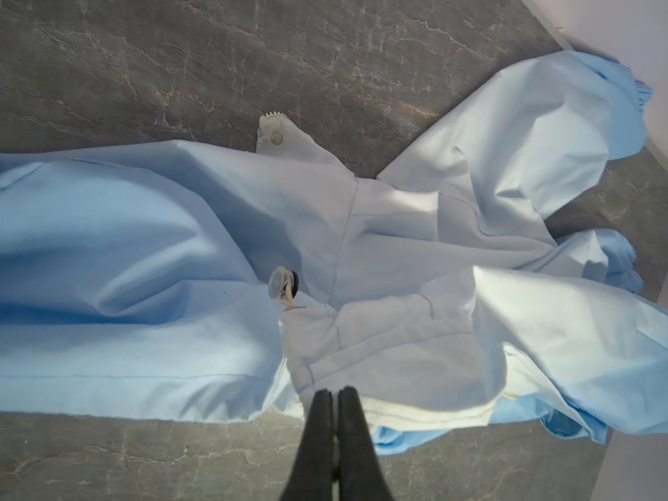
Question: What's the range from the camera to the point at [654, 246]?
Answer: 55.6 centimetres

Question: Compute the norm of the vector from the point at [654, 246] to the point at [518, 160].
Answer: 47.9 centimetres

Question: Would you say the point at [290, 56] or the point at [99, 117] is farther from the camera?
Answer: the point at [290, 56]

Question: Seen from the camera, which is farther off, the point at [60, 181] or the point at [497, 206]?
Answer: the point at [497, 206]

Question: Which is more close to camera, the point at [518, 160] or the point at [1, 127]?
Answer: the point at [1, 127]

